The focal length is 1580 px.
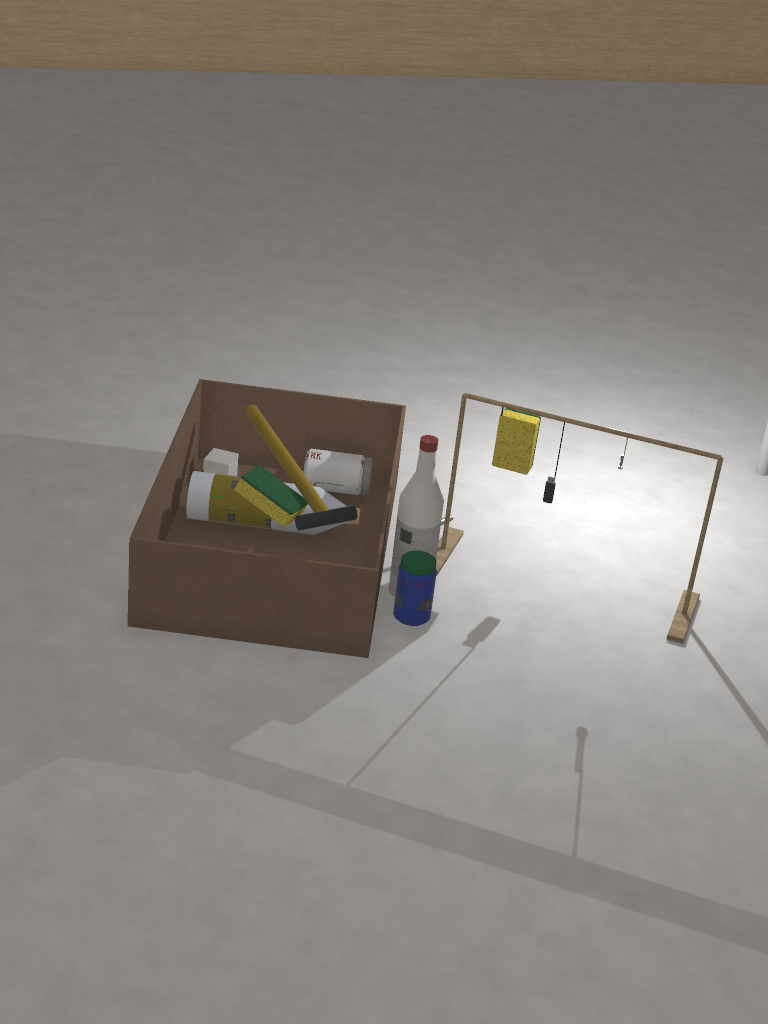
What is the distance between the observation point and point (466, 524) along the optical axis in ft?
9.828

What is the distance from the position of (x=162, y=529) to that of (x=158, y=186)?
75.60 inches

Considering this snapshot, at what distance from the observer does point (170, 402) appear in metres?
3.309

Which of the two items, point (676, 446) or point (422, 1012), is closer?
point (422, 1012)

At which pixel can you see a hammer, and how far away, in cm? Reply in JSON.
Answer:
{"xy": [300, 481], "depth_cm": 283.4}

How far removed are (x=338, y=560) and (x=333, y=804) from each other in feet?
2.145

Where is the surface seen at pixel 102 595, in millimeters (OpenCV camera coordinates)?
(-476, 141, 2671)

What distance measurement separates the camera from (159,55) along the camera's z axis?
213.81 inches

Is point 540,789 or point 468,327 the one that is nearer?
point 540,789

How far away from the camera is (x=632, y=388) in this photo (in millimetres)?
3597

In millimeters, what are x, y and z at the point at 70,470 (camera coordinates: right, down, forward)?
(-600, -79, 3023)

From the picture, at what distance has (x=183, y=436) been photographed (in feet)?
9.487

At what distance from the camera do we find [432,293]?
3.966 meters

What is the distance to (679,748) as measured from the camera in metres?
2.466

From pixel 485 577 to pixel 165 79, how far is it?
10.254 ft

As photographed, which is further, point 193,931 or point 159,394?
point 159,394

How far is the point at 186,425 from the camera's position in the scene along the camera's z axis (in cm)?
291.0

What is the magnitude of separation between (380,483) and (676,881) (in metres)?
1.135

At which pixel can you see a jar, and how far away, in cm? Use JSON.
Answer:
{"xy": [415, 588], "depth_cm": 263.9}
